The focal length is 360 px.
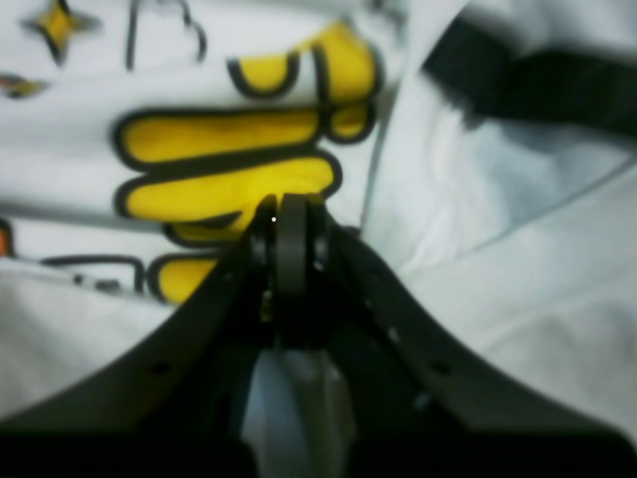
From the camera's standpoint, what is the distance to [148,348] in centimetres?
6.2

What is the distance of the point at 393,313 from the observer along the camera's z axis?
0.231 ft

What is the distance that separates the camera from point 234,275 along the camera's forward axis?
8.4 cm

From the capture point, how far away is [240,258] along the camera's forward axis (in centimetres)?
8.9

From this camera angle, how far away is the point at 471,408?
49 millimetres

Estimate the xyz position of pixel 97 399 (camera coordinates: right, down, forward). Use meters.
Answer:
(-0.031, 0.022, 0.050)

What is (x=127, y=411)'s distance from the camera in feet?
0.158

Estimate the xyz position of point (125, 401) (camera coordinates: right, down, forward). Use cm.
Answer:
(-2.7, 2.2, 5.0)

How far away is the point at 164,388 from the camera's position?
53 millimetres

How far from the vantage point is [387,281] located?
81 millimetres

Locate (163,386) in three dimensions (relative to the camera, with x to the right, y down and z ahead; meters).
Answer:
(-0.023, 0.022, 0.053)

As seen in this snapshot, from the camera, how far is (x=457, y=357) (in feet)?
0.197
